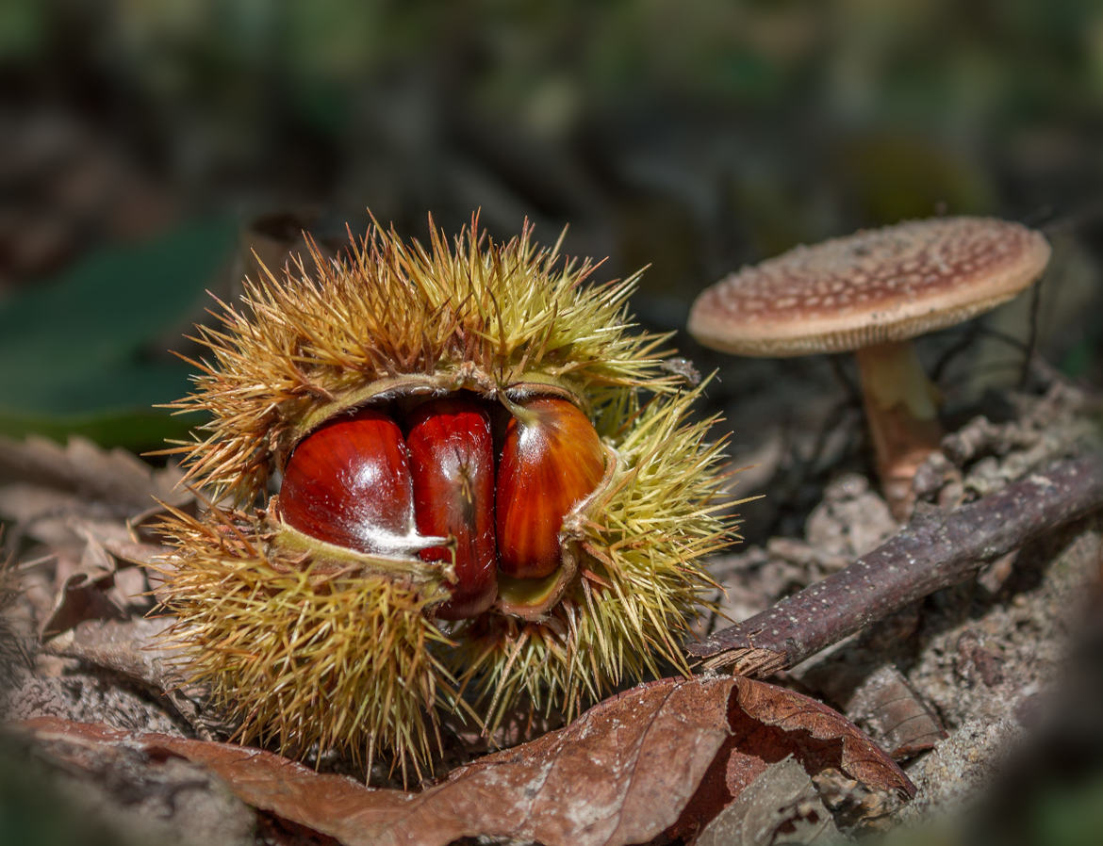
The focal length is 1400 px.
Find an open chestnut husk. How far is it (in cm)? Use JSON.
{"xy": [434, 498], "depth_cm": 17.5}
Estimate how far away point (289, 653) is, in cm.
16.8
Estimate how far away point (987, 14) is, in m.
0.32
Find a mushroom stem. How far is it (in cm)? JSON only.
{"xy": [899, 417], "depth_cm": 23.9}
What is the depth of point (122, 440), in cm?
25.4
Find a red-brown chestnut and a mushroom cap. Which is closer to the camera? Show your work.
Red-brown chestnut: at (458, 496), depth ≈ 17.5 cm
Mushroom cap: at (868, 286), depth ≈ 22.1 cm
Depths: 17.5 < 22.1
Closer: red-brown chestnut
